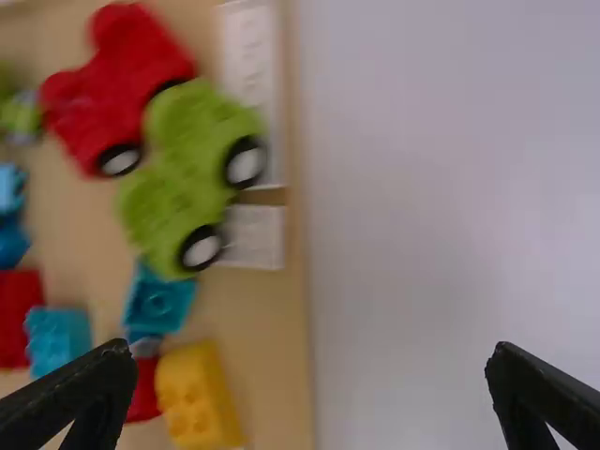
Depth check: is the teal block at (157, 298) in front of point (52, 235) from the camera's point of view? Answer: yes
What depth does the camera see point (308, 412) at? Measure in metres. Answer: Estimated at 0.199 m.
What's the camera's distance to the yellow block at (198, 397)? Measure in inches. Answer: Roughly 7.7 in.
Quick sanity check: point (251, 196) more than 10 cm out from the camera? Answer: yes
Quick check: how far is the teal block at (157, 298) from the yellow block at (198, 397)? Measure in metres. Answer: roughly 0.058 m
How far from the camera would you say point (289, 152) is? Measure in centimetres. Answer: About 18.6 cm from the camera.
